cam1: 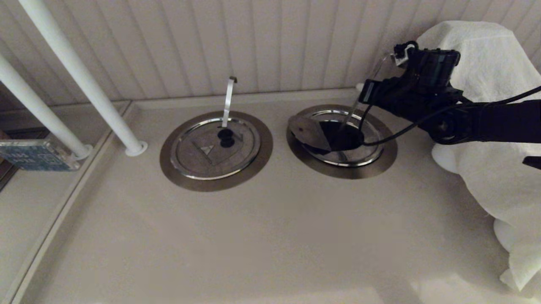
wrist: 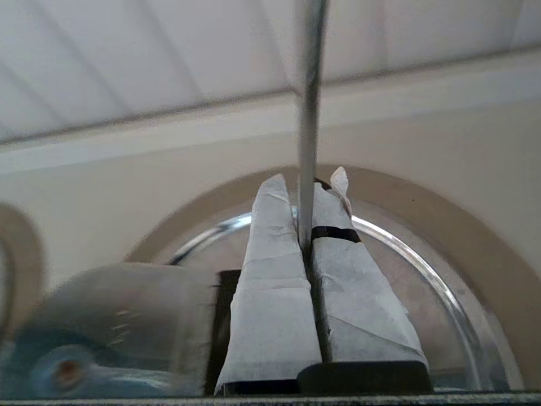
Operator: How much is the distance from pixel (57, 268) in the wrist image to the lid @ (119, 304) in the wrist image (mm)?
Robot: 126 mm
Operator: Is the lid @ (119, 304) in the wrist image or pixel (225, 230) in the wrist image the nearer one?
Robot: the lid @ (119, 304) in the wrist image
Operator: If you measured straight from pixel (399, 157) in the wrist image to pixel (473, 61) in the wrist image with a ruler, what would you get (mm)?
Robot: 89 mm
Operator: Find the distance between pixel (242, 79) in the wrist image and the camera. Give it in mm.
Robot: 303 mm
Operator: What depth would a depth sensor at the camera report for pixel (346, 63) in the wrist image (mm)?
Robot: 281 mm
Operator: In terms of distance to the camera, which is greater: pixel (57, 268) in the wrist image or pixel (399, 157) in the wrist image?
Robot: pixel (57, 268) in the wrist image
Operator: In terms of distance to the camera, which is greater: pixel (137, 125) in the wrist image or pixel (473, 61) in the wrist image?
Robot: pixel (137, 125) in the wrist image
